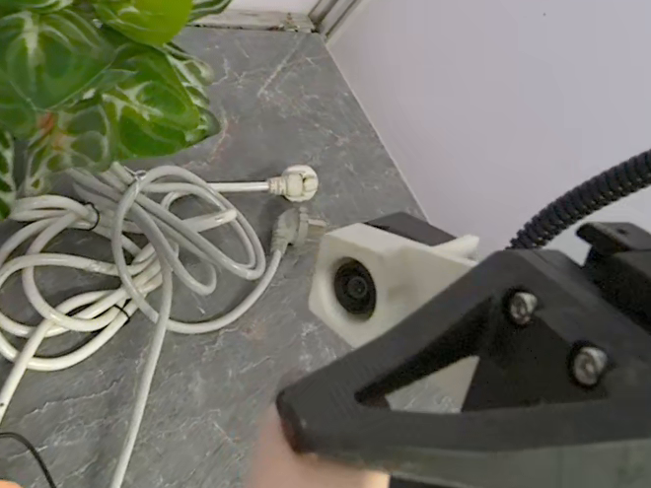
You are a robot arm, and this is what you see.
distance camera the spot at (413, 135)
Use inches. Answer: About 32.5 in from the camera.
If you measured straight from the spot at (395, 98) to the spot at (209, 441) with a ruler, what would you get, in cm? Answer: Straight line: 50.6 cm.
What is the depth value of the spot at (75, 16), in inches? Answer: I'd estimate 8.5 in.
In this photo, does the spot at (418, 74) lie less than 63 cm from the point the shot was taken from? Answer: No
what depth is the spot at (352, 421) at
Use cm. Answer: Somewhere near 11.4 cm.
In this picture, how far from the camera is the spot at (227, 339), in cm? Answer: The spot at (227, 339) sits about 50.4 cm away.
